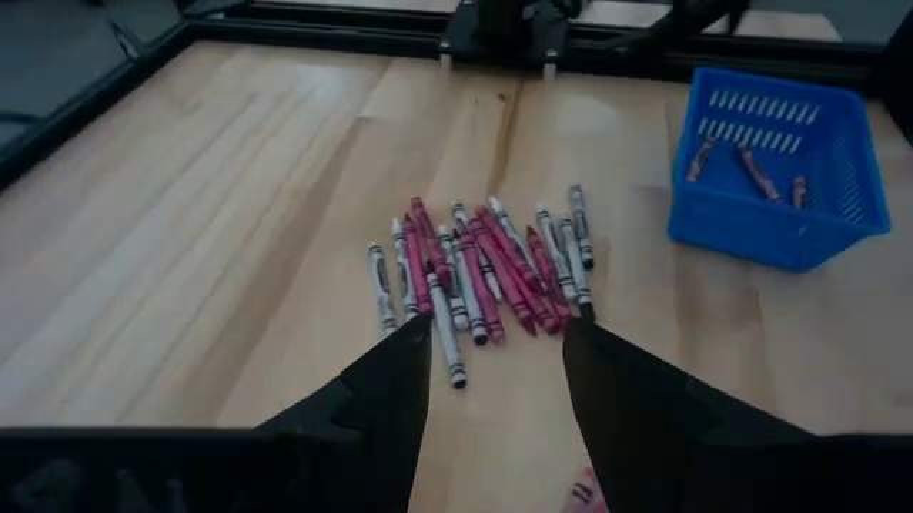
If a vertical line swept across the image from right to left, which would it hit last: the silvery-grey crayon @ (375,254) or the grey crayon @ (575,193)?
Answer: The silvery-grey crayon
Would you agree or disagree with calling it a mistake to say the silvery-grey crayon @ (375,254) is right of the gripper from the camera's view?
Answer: Agree
